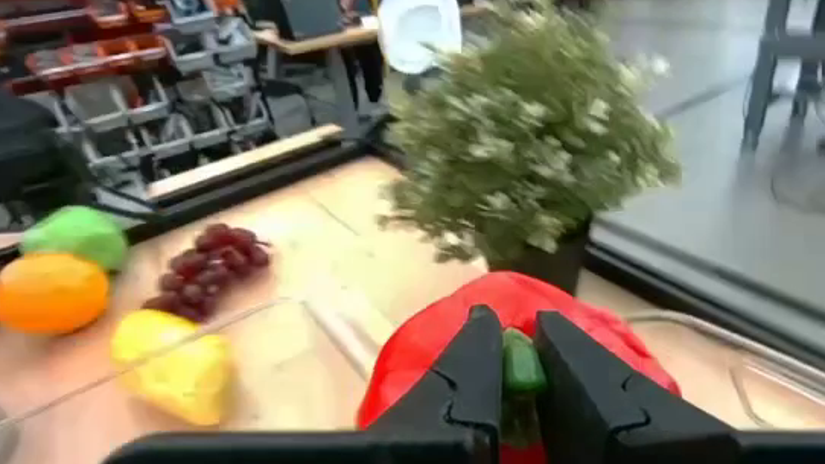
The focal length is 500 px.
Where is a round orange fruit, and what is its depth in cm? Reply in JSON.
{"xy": [52, 289], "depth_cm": 40.5}
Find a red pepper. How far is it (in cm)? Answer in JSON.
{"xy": [518, 295], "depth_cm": 11.3}
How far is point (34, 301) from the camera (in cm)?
40.0
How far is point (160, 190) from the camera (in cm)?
65.4
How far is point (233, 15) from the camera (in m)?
1.905
